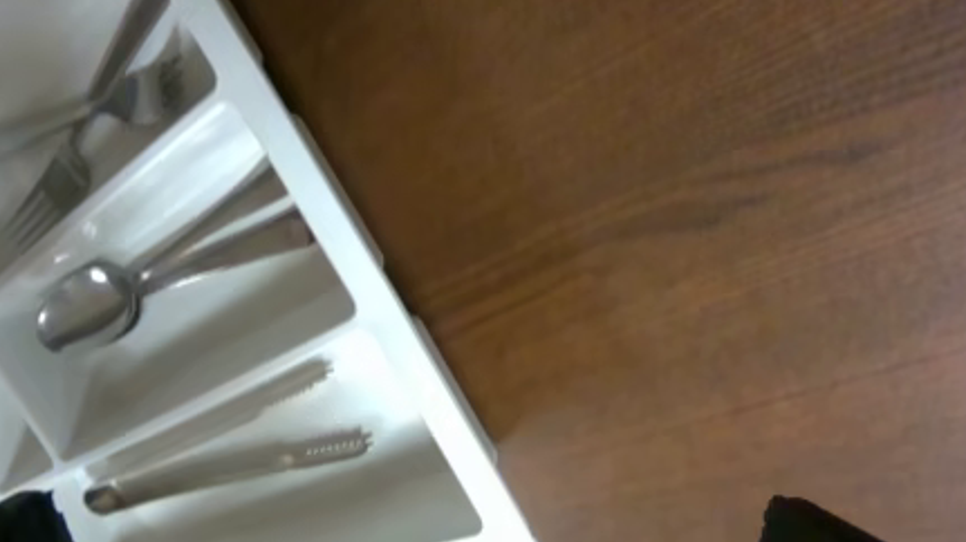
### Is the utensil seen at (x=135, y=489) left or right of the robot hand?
left

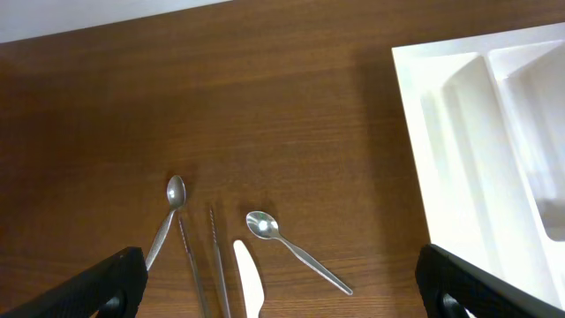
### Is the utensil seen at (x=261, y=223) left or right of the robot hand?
left

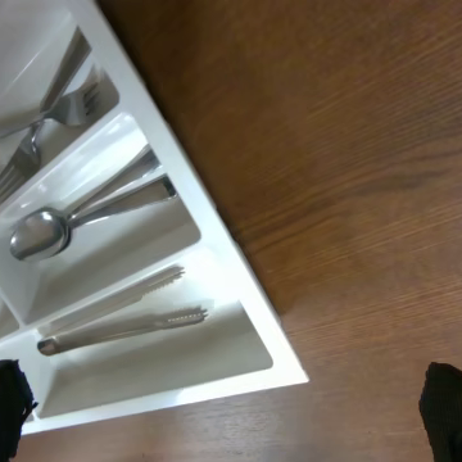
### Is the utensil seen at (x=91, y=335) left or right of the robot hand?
left

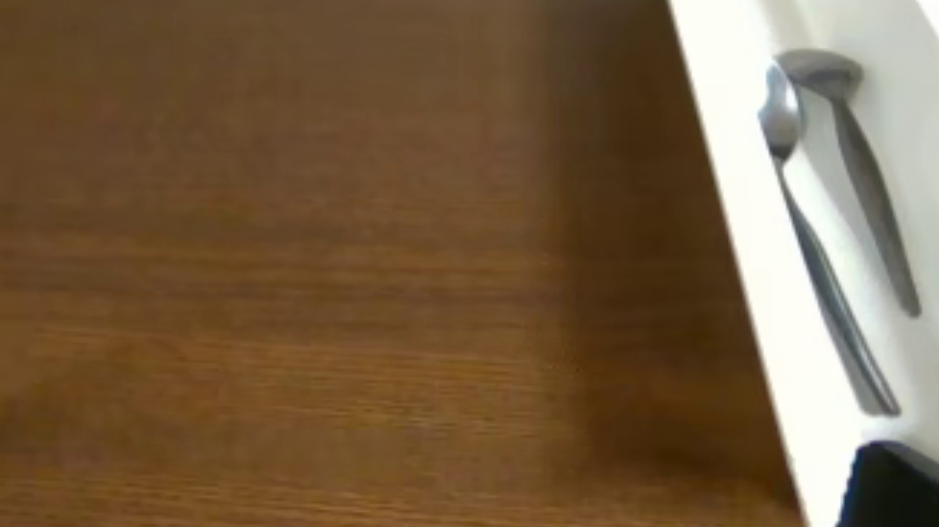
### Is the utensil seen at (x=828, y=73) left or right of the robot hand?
right

